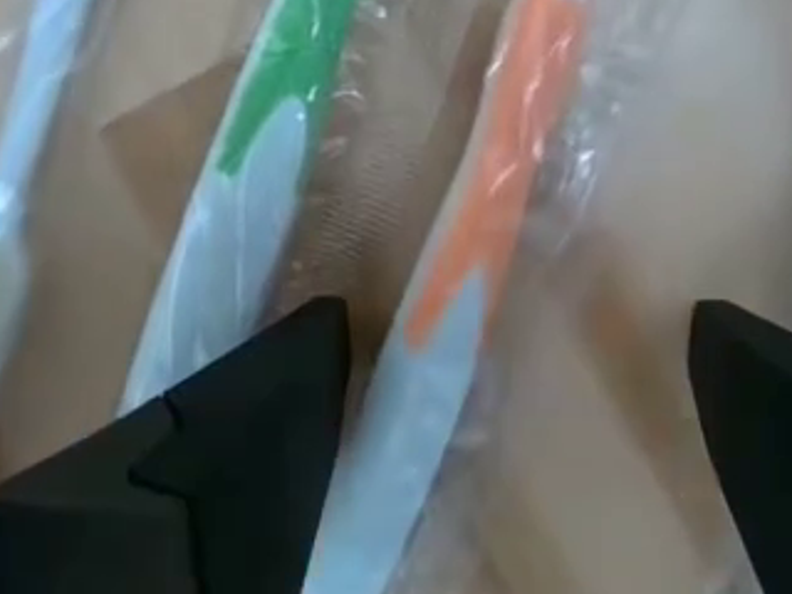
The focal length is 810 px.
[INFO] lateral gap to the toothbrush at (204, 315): left by 0.039m
